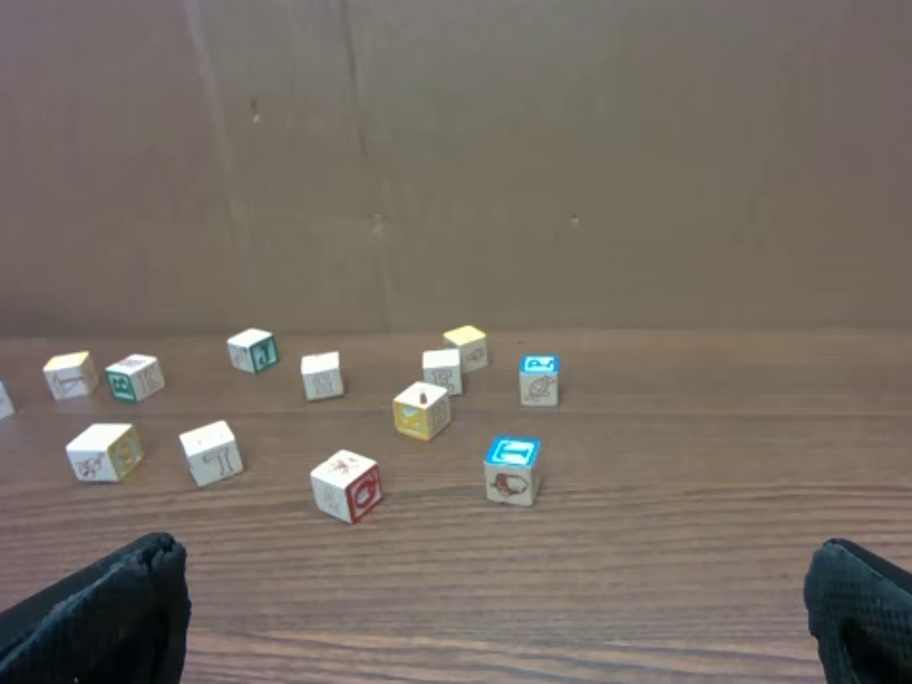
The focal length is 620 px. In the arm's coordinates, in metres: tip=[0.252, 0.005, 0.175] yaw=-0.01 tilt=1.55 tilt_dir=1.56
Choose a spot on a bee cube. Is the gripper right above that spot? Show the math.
Bee cube: pixel (510, 462)
Where the gripper would land: below the image
Gap right in the image ≈ -0.009 m
Gap up in the image ≈ 0.244 m
Image right, in the arm's axes = (cos(yaw), sin(yaw)) = (cos(-0.01), sin(-0.01)) = (1.000, -0.010)
Image up, in the arm's axes = (-sin(yaw), cos(yaw)) = (0.010, 1.000)
Move = gap right × image right + gap up × image up = -0.009 × (1.000, -0.010) + 0.244 × (0.010, 1.000) = (-0.007, 0.244) m
Goal = tip + move = (0.252, 0.005) + (-0.007, 0.244) = (0.245, 0.249) m
Distance to move = √((-0.007)² + 0.244²) = 0.244 m
Lined up (within 0.02 m)? 0.244 ≥ 0.02, so no
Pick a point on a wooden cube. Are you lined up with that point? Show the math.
Wooden cube: pixel (345, 479)
Where the gripper would land: below the image
Gap right in the image ≈ -0.109 m
Gap up in the image ≈ 0.232 m
Image right, in the arm's axes = (cos(yaw), sin(yaw)) = (cos(-0.01), sin(-0.01)) = (1.000, -0.010)
Image up, in the arm's axes = (-sin(yaw), cos(yaw)) = (0.010, 1.000)
Move = gap right × image right + gap up × image up = -0.109 × (1.000, -0.010) + 0.232 × (0.010, 1.000) = (-0.107, 0.233) m
Goal = tip + move = (0.252, 0.005) + (-0.107, 0.233) = (0.145, 0.238) m
Distance to move = √((-0.107)² + 0.233²) = 0.256 m
Lined up (within 0.02 m)? 0.256 ≥ 0.02, so no
